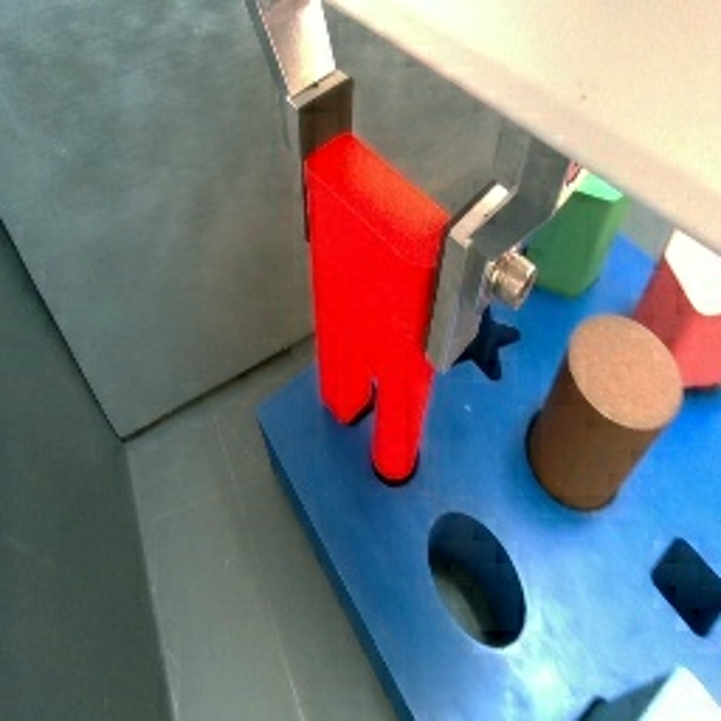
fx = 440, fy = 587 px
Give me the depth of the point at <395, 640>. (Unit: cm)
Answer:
Looks like 16.9 cm.
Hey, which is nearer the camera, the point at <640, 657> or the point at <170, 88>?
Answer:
The point at <640, 657> is nearer the lens.
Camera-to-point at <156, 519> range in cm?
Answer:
About 24.8 cm from the camera.
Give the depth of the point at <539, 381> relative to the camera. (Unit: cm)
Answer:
22.2 cm, roughly.
